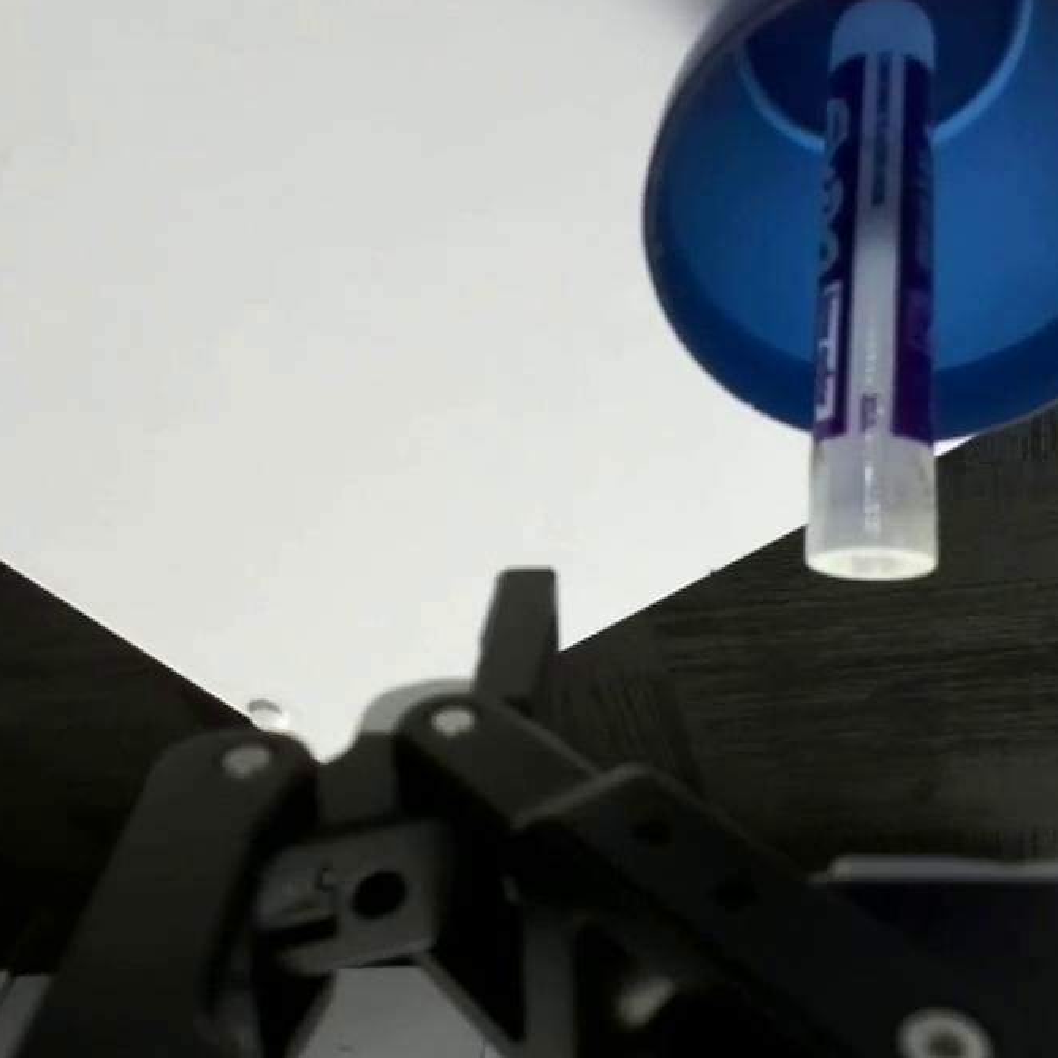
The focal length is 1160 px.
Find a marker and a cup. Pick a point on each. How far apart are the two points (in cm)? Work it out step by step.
Marker: at (876, 281), depth ≈ 17.3 cm
Cup: at (1052, 249), depth ≈ 18.6 cm
Gap across the image ≈ 3.2 cm
Depth gap = 18.6 - 17.3 = 1.3 cm
Total distance = √(gap across the image² + depth gap²) = √(3.2² + 1.3²) = 3.5 cm
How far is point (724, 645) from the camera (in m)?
1.326
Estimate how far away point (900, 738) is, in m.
1.421
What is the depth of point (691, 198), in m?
0.183
